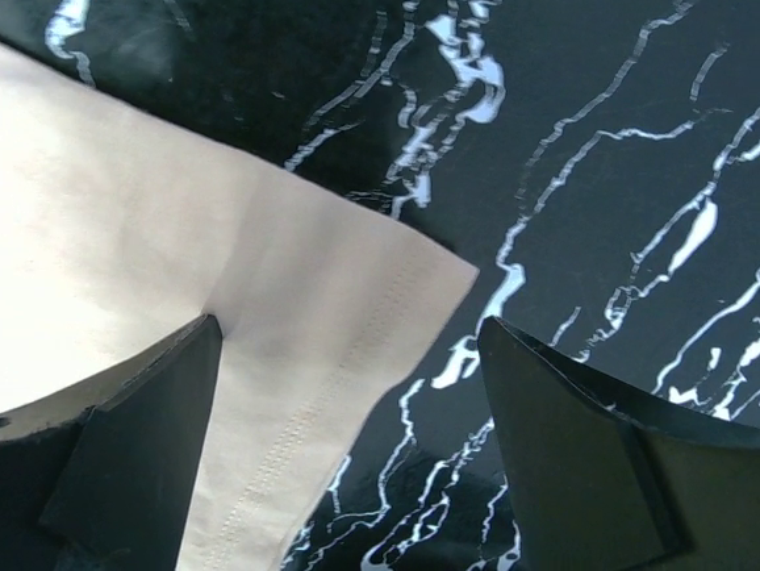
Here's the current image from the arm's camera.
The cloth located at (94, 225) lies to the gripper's left.
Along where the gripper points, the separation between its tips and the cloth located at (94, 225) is 1 centimeter.
